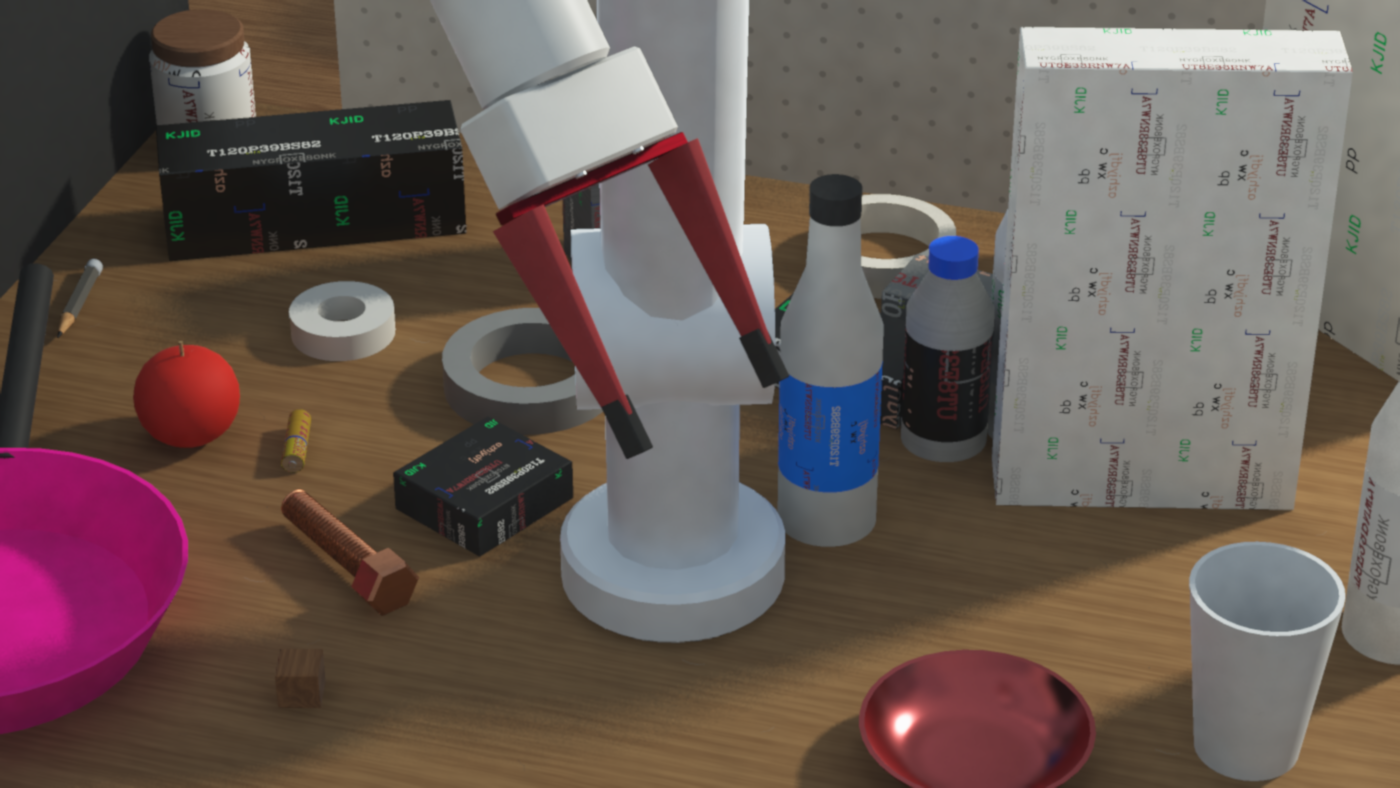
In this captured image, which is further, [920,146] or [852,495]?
[920,146]

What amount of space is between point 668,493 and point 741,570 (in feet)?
0.222

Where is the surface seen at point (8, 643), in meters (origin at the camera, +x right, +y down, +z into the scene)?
(-0.396, 0.143, 1.730)

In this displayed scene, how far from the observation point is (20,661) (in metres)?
1.716

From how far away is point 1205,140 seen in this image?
170.2cm

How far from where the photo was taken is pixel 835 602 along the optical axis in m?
1.768

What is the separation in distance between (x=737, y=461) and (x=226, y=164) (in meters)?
0.512

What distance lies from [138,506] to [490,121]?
2.040 ft

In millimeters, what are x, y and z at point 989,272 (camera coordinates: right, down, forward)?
(199, -83, 2073)

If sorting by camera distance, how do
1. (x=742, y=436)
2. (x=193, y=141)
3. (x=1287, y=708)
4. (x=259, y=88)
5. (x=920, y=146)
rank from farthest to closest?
1. (x=259, y=88)
2. (x=920, y=146)
3. (x=193, y=141)
4. (x=742, y=436)
5. (x=1287, y=708)

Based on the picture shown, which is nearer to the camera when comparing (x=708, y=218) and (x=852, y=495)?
(x=708, y=218)

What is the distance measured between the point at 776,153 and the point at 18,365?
850mm

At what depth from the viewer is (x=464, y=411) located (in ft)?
6.304

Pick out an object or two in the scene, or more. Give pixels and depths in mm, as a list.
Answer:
- battery [296,441]: 1880 mm
- box [311,180]: 2070 mm

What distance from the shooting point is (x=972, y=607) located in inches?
69.43

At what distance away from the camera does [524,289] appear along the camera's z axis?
205.5 cm

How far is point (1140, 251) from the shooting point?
5.720 feet

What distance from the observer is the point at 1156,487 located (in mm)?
1836
